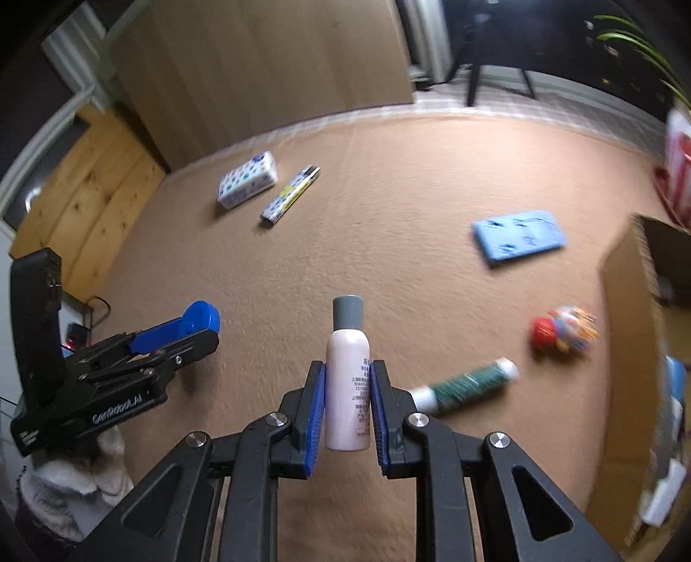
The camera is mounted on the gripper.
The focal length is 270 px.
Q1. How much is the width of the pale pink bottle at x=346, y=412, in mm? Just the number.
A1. 18

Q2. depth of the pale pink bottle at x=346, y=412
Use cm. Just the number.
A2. 10.3

